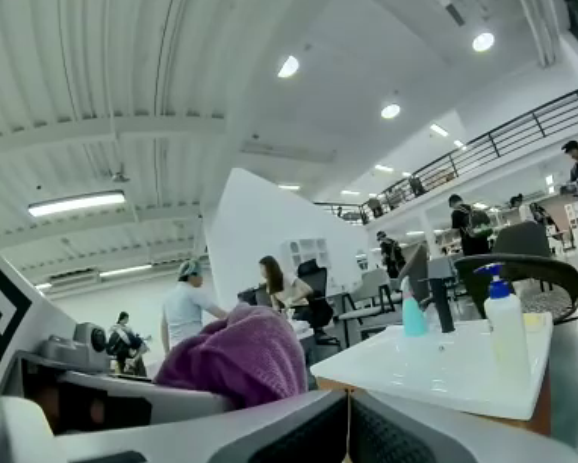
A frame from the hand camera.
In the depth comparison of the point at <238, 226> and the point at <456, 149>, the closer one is the point at <238, 226>.
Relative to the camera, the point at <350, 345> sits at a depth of 1.90 m.
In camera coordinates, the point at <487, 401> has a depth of 0.18 m.
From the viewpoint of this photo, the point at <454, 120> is 4.64 m away.
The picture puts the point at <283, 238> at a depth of 4.35 m.
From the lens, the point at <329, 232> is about 5.18 m away.
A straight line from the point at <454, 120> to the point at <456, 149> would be 0.74 m long.
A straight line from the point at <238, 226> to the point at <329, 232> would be 2.17 m long.
